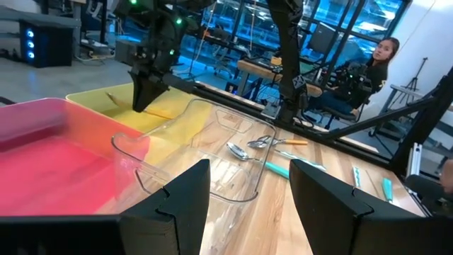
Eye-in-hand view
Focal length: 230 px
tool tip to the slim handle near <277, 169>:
39.0 centimeters.
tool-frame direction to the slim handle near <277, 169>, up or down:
Down.
